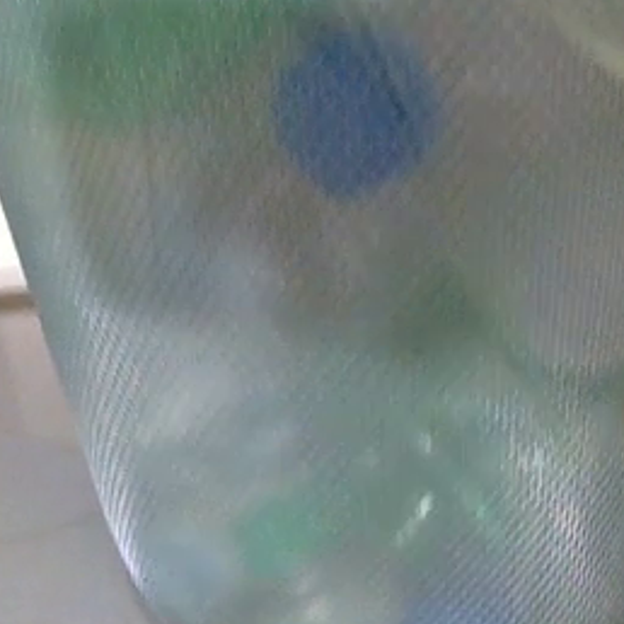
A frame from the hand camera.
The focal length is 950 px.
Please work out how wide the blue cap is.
The span of the blue cap from edge to edge is 3 cm.
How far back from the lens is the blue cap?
The scene depth at the blue cap is 20 cm.
